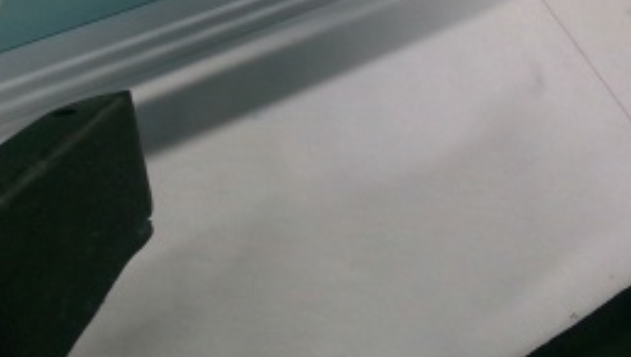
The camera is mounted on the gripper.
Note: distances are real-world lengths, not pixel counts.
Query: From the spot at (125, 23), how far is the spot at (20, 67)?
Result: 28 millimetres
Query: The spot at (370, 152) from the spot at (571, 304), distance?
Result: 64 millimetres
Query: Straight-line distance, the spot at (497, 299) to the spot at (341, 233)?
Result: 42 millimetres
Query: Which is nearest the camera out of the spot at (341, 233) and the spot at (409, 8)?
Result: the spot at (341, 233)
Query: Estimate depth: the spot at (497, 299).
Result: 129 millimetres
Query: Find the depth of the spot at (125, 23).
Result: 150 millimetres
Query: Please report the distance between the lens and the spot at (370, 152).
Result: 140 millimetres
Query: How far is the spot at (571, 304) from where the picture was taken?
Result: 129 millimetres
